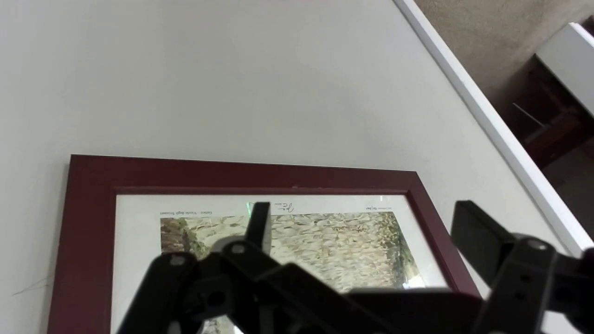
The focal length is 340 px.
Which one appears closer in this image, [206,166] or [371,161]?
[206,166]

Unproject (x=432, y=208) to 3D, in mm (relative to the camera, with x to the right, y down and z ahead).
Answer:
(203, 61, 516)

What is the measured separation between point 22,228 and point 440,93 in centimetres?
78.1

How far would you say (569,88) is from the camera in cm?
242.0

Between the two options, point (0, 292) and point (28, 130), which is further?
point (28, 130)

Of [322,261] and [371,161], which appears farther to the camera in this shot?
[371,161]

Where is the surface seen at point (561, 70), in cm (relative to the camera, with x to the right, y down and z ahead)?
(189.3, -70.5, 245.3)

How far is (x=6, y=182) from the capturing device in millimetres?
308

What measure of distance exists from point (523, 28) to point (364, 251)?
248.2 centimetres

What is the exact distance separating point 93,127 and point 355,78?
45.6 centimetres

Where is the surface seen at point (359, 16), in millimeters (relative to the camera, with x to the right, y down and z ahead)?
(149, -373, 832)

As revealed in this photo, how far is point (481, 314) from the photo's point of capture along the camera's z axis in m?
0.079

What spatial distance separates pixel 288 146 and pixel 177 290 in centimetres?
39.1

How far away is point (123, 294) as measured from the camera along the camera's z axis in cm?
28.7

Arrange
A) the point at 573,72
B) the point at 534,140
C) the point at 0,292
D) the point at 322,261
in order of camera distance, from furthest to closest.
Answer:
the point at 534,140
the point at 573,72
the point at 322,261
the point at 0,292

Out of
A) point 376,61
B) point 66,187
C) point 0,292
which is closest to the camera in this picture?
point 0,292

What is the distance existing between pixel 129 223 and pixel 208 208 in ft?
0.250

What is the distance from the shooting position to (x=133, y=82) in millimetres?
429

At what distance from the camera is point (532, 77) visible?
9.021ft

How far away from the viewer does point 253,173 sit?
41.1 cm

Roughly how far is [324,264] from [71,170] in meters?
0.273

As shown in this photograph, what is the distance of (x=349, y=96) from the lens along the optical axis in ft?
2.006

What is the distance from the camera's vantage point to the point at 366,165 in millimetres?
527
